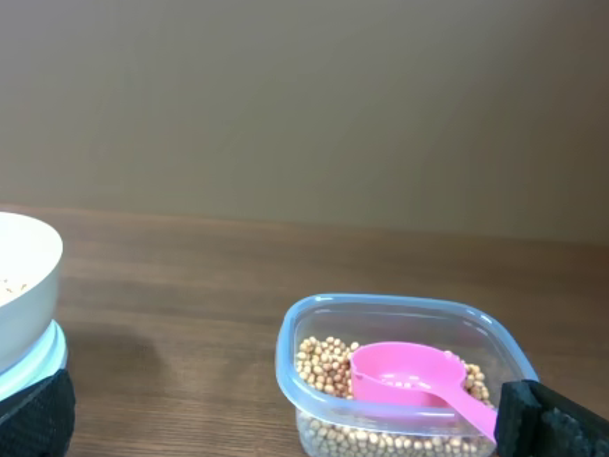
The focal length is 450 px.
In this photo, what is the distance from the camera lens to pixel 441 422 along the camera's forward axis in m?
0.24

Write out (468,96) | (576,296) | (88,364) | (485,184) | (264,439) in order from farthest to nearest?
(485,184), (468,96), (576,296), (88,364), (264,439)

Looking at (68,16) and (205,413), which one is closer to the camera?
(205,413)

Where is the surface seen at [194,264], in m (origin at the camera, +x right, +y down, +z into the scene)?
(-0.126, 0.041, 0.512)

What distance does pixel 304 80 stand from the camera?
0.56 meters

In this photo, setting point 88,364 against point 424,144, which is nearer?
point 88,364

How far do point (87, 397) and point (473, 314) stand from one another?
0.29 metres

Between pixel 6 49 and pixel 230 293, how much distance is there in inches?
16.10

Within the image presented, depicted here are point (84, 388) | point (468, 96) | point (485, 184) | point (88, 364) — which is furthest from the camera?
point (485, 184)

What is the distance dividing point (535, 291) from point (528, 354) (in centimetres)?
12.9

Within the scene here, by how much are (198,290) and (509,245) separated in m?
0.43

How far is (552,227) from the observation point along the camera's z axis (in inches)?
25.51

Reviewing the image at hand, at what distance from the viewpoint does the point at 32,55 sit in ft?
1.77

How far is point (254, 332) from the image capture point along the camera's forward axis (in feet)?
1.34

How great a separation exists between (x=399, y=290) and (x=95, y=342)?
30.8cm

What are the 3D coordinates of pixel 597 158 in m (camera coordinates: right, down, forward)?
(0.388, -0.093, 0.605)

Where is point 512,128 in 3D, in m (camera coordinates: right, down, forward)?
(0.267, -0.128, 0.587)

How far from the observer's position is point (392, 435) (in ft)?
0.85

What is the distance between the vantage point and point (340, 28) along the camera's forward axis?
0.53m

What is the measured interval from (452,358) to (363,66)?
14.78 inches

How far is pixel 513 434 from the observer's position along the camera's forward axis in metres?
0.09

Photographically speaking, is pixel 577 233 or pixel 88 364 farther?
pixel 577 233

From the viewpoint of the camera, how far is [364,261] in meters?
0.55
